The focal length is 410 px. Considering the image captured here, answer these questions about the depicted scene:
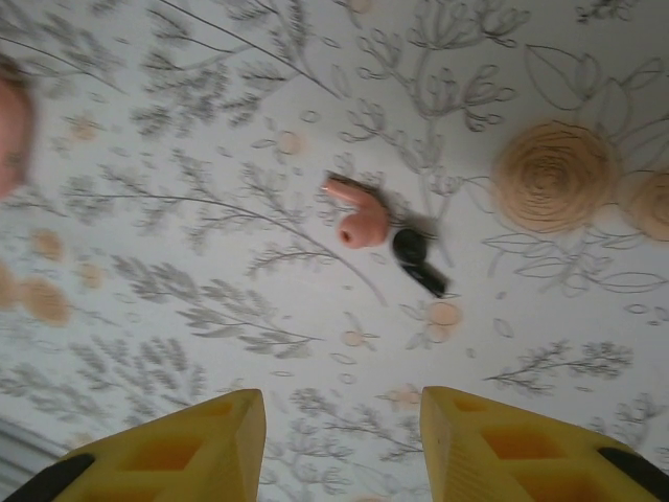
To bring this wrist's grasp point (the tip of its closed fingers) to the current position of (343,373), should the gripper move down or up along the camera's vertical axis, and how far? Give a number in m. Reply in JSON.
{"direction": "down", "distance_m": 0.023}

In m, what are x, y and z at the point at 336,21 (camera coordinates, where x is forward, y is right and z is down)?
(0.140, -0.001, -0.079)

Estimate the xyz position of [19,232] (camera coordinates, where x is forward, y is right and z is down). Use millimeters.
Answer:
(211, -167, -9)

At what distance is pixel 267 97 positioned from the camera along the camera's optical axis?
0.509 feet

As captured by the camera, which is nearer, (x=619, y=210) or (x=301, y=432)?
(x=619, y=210)

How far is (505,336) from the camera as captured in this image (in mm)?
167

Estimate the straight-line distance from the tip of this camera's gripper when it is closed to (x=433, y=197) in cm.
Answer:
8.9

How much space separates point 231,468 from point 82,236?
17.8 cm

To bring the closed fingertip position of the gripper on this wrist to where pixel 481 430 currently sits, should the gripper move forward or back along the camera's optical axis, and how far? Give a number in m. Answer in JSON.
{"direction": "back", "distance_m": 0.024}

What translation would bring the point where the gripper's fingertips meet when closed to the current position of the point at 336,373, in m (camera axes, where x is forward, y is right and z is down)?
(0.101, -0.002, 0.023)

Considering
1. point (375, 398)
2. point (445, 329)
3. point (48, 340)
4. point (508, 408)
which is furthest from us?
point (48, 340)

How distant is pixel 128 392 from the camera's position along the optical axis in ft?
0.77

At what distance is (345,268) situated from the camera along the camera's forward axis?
173mm

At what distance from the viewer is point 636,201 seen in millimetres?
138

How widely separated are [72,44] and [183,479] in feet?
0.60

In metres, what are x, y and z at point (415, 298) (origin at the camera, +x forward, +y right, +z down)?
(0.170, 0.032, 0.020)

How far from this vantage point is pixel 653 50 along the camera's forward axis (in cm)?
12.2

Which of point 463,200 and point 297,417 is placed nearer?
point 463,200

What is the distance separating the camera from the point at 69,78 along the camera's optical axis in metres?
0.17

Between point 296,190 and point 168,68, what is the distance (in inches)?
2.74

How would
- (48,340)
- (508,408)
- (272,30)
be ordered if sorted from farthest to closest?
1. (48,340)
2. (272,30)
3. (508,408)

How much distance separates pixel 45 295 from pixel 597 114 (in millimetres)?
272

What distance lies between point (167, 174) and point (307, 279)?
76 millimetres

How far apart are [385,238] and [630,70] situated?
9.5 cm

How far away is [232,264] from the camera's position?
186mm

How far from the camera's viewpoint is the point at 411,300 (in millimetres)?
171

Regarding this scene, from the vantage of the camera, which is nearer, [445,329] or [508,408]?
[508,408]
